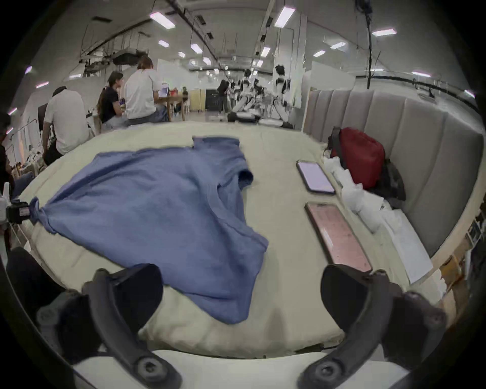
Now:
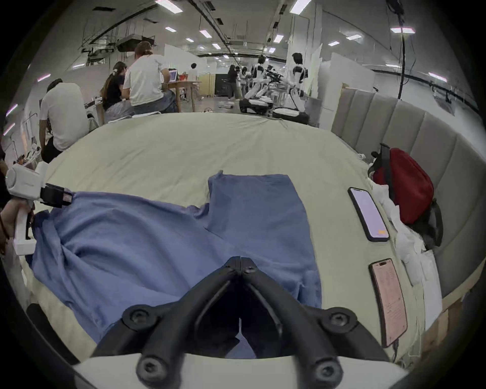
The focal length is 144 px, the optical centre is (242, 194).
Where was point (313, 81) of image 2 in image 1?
[296, 91]
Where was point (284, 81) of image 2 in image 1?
[267, 93]
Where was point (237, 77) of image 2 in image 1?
[227, 92]
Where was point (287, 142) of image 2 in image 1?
[253, 137]
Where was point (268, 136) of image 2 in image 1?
[237, 135]
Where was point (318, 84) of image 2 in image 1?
[301, 94]
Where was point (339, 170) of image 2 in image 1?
[293, 152]
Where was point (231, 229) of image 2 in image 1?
[187, 177]
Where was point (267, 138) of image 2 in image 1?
[236, 136]
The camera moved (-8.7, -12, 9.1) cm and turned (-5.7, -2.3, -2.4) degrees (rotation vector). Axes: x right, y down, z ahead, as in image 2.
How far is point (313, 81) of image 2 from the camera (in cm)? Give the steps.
Same point in image 1: (296, 91)
Lens distortion: too large to triangulate
Depth: about 228.5 cm
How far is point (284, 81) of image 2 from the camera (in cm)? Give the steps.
Same point in image 1: (267, 93)
Lens distortion: too large to triangulate
Depth: about 193.7 cm
